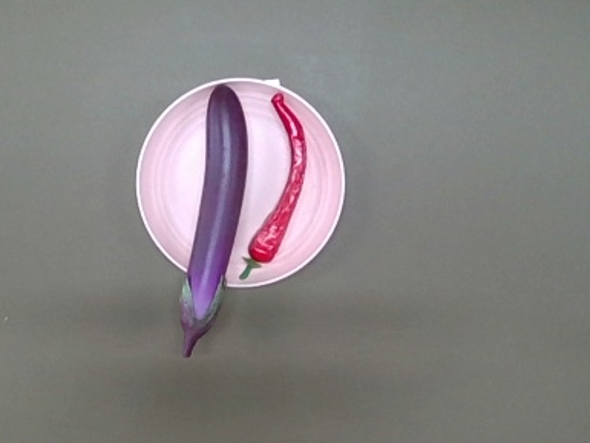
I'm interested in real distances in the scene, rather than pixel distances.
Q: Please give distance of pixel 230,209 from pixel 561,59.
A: 0.349 metres
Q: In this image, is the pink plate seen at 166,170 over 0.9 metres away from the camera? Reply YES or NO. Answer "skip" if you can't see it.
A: NO
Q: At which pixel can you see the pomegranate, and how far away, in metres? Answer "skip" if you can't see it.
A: skip
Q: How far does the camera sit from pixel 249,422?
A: 0.604 metres
